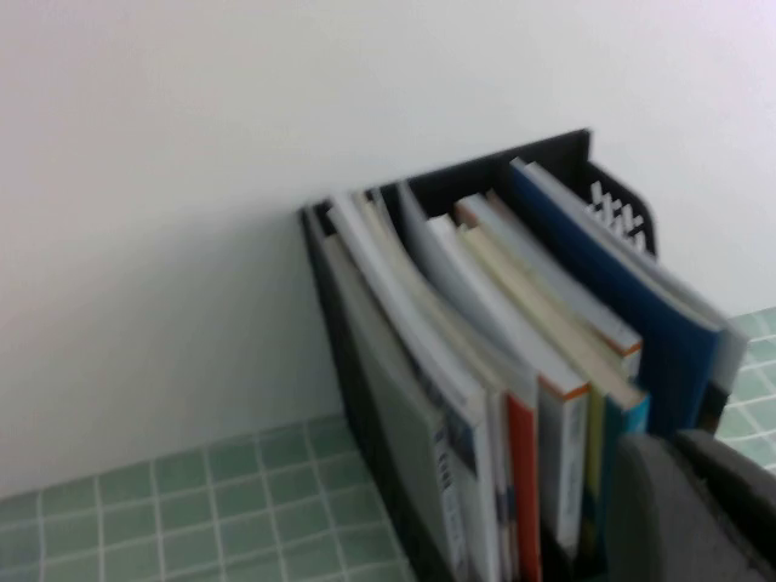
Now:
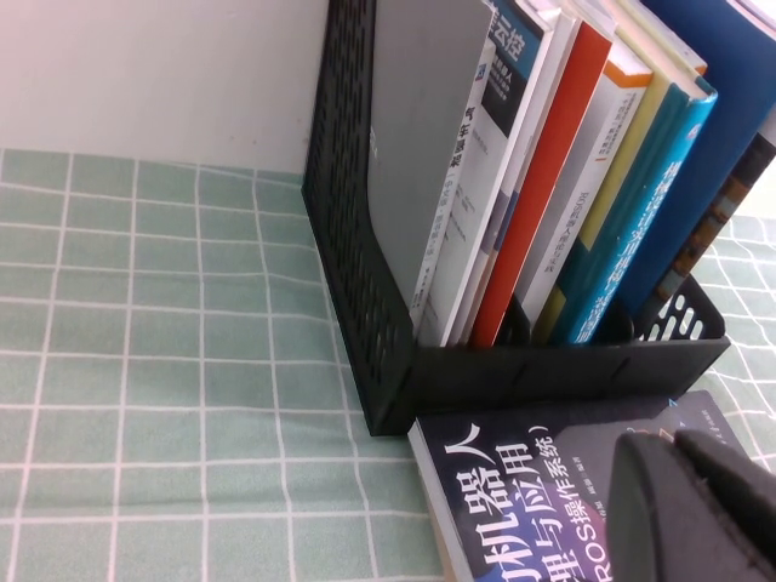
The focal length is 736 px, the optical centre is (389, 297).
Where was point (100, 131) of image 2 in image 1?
[170, 434]
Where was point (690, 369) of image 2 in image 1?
hidden
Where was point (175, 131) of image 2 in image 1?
[230, 414]
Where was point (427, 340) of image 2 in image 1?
out of view
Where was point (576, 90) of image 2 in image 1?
[523, 431]
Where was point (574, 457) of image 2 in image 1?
out of view
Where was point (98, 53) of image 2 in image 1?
[153, 385]
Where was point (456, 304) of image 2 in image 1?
[491, 575]
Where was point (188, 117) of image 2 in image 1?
[238, 401]
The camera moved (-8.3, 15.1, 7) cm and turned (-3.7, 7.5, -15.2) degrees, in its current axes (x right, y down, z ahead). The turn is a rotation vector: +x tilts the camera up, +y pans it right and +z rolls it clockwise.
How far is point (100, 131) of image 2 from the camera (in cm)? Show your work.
Same point in image 1: (170, 434)
Lens distortion: small
Corrected for the turn = (170, 434) rotated by (3.7, -7.5, 15.2) degrees = (40, 314)
Shift in y = 314 - 131 = 183 px
Pixels from centre = 314 - 297 = 17 px
Depth = (focal length · move down - pixels from centre · move ahead) / shift = (736 · 15.1 - 17 · 7) / 183 = (11113.6 - 119) / 183 = 10994.6 / 183 = 60.1 cm
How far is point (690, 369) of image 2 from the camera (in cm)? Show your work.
Same point in image 1: hidden, so can't triangulate
Depth ≈ 54.7 cm
